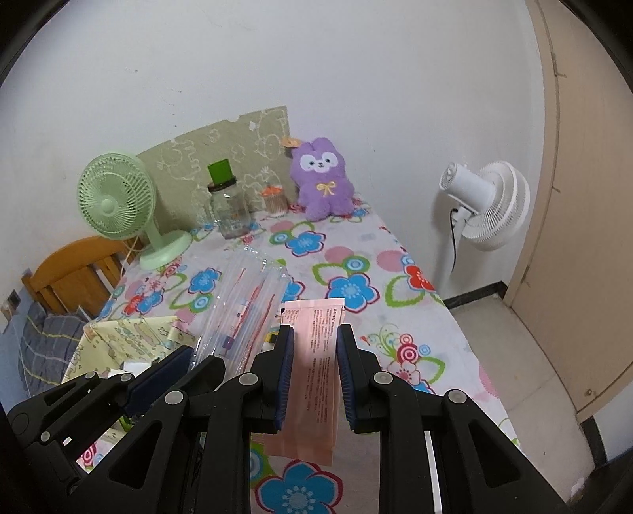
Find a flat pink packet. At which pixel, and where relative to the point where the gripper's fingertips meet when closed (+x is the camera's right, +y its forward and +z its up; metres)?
(321,356), offset (0.002, -0.010, -0.007)

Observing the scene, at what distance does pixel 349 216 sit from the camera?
1.858ft

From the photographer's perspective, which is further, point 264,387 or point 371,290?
point 371,290

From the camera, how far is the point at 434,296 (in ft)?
1.083

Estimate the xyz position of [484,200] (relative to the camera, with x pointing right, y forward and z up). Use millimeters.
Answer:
(472, 537, 195)

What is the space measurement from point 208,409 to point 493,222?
705mm

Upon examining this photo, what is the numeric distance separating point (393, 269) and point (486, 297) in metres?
1.158

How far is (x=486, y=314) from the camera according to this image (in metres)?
1.060

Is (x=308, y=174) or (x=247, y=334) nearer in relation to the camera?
(x=247, y=334)

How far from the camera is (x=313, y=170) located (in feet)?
1.762

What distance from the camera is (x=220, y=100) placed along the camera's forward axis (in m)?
0.479

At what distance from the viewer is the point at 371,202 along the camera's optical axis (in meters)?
0.721

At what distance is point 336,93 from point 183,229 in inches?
23.51

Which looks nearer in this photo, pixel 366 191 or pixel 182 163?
pixel 182 163

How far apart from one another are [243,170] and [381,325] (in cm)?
53.9

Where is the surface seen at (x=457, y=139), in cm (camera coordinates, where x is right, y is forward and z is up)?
(46.9, 61.1, 43.1)

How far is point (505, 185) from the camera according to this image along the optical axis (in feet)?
1.571

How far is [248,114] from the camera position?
20.43 inches
